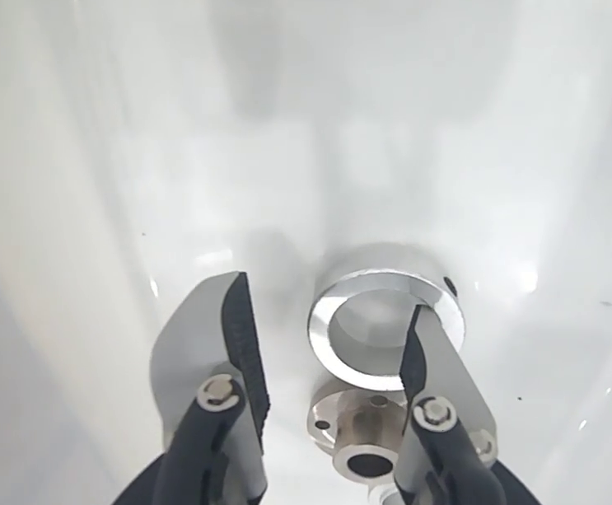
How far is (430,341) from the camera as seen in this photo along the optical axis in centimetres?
10.8

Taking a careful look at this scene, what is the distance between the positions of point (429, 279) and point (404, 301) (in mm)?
16

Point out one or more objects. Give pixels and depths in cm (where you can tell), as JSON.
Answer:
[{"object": "wide silver metal ring collar", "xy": [382, 282]}, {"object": "small silver flanged hub", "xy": [361, 437], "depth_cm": 13.7}]

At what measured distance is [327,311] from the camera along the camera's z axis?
129mm

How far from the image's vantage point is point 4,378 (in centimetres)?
16.4

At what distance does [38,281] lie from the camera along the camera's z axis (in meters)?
0.161

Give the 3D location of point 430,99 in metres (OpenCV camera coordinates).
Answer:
(0.031, -0.038, 0.103)

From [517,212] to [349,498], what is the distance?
0.177 m

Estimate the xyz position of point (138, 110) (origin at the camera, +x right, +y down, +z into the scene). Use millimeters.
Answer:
(-47, -40, 120)

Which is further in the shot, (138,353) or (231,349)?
(138,353)

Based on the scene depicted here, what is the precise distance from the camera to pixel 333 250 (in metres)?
0.129

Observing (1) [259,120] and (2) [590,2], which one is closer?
(2) [590,2]

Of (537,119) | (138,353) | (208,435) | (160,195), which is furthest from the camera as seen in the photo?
(138,353)

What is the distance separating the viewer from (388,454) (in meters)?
0.135

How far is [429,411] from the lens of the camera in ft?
0.272

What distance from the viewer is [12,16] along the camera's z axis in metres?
0.114

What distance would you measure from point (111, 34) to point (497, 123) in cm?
10.2

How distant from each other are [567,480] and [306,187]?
17.8 cm
